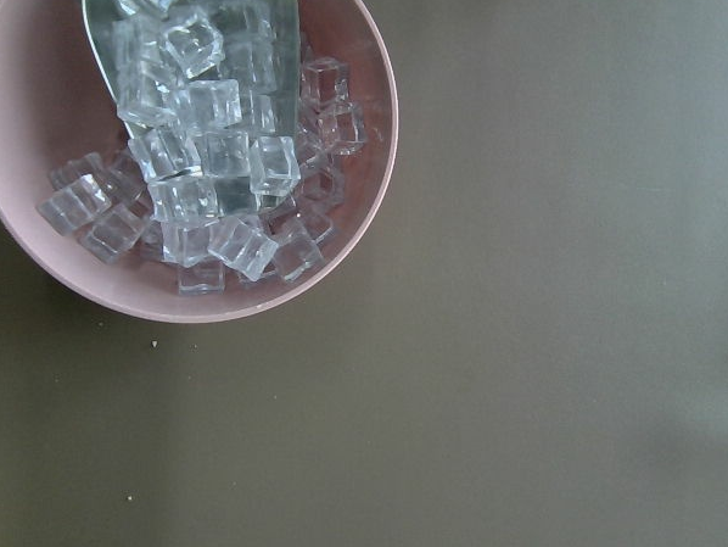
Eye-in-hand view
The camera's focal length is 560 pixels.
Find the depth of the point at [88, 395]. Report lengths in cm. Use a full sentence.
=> From the viewpoint of this photo, the point at [88, 395] is 35.4 centimetres away.
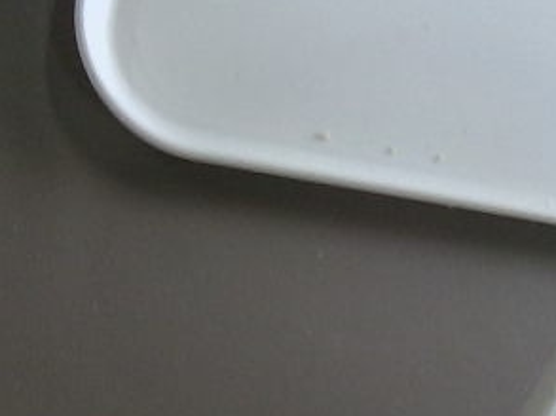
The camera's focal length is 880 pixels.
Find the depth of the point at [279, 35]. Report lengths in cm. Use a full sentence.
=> From the viewpoint of this photo, the point at [279, 35] is 25.7 centimetres away.
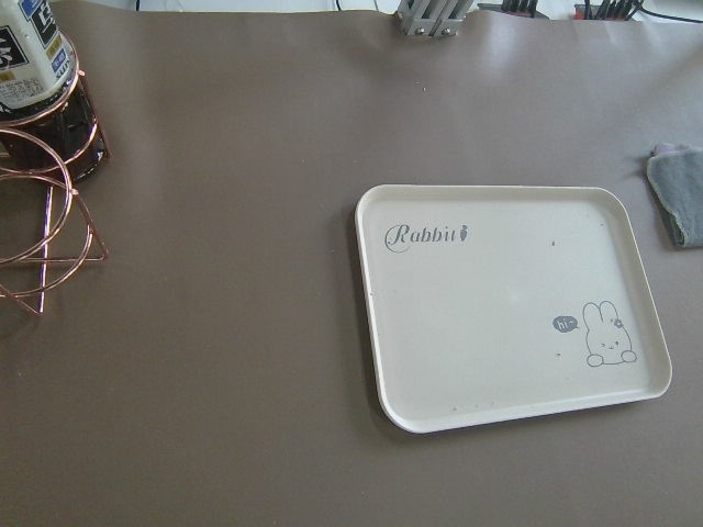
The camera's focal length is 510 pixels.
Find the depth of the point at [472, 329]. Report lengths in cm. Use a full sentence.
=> From the viewpoint of this photo, the point at [472, 329] is 46.5 centimetres away.
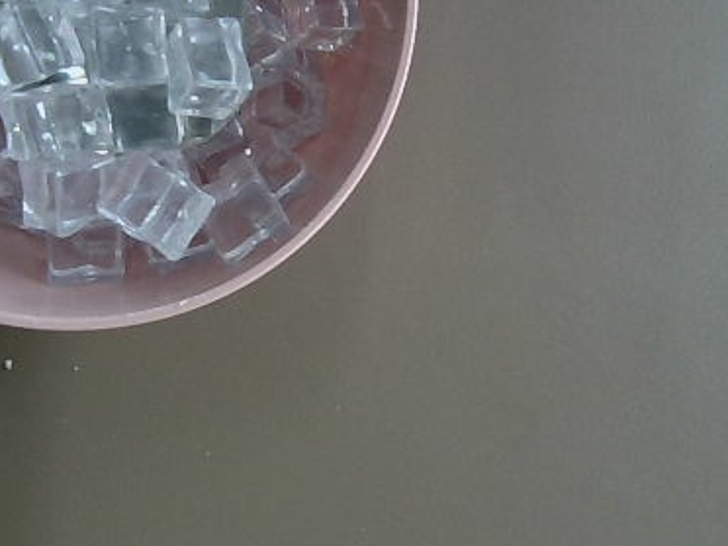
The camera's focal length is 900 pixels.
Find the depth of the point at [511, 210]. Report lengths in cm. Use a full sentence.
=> From the viewpoint of this photo, the point at [511, 210] is 37.3 centimetres away.
